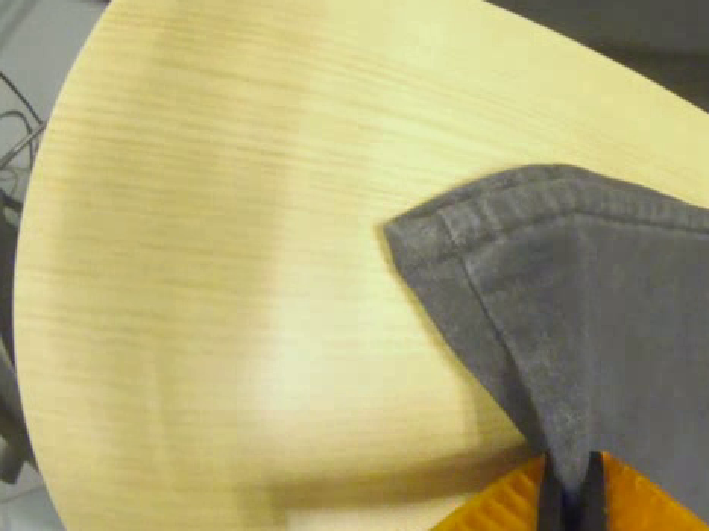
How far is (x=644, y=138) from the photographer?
0.686ft

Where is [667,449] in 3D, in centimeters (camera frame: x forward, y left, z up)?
(17.3, -13.4, -10.2)

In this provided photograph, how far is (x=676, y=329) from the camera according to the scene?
187 millimetres

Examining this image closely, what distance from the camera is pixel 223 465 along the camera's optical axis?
13.1 centimetres

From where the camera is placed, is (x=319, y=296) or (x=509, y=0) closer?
(x=319, y=296)

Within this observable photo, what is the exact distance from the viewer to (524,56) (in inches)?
7.59

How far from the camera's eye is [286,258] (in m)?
0.151

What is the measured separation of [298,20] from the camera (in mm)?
158

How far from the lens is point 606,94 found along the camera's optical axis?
0.675 ft

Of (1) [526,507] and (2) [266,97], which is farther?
(2) [266,97]

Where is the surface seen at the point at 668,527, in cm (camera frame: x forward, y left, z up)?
(7.9, -6.4, -7.2)

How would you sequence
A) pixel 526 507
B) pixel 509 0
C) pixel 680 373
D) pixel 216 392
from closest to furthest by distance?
pixel 526 507 < pixel 216 392 < pixel 680 373 < pixel 509 0

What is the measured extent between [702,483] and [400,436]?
0.563ft

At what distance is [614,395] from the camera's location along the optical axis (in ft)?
0.552

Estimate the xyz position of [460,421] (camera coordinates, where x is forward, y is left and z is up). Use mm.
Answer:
(157, -33, -61)

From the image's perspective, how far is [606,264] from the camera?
17.7 centimetres

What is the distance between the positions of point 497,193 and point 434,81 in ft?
0.190

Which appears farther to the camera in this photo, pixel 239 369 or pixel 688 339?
pixel 688 339

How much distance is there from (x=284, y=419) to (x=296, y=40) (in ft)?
0.458

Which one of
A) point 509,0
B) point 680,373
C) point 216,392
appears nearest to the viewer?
point 216,392

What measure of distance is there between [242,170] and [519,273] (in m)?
0.103

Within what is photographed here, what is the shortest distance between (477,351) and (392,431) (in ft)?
0.141

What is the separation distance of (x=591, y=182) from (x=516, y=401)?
0.351 feet
